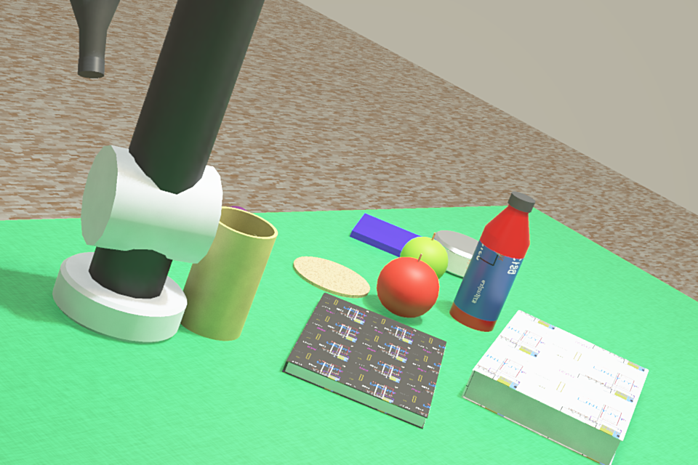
Q: For this image, determine the depth of the mug located at [227, 276]. [feet] Answer in a sentence.
A: The photo places the mug located at [227, 276] at a depth of 4.4 ft.
Q: How far from the camera would you say the tile located at [382, 235] is (feet)? Answer in a sentence.
A: The photo places the tile located at [382, 235] at a depth of 6.0 ft.
Q: What distance separates the book located at [368, 360] from the camera (feet)? Answer in a sentence.
A: The distance from the camera to the book located at [368, 360] comes out to 4.7 ft.
